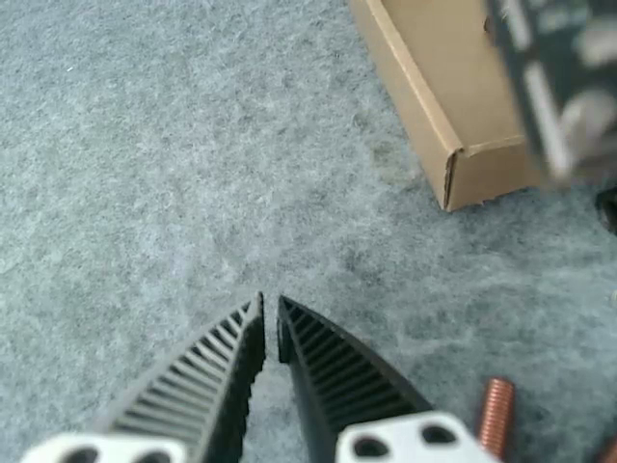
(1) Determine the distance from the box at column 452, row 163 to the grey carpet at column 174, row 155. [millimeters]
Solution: 126 mm
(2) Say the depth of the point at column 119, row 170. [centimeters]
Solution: 20.4 cm
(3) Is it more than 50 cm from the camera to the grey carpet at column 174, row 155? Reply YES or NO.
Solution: NO
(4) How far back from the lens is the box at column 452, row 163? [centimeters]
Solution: 13.1 cm
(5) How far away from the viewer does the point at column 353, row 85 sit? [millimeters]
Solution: 192 mm
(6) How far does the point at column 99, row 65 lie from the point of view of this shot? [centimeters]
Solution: 23.6 cm
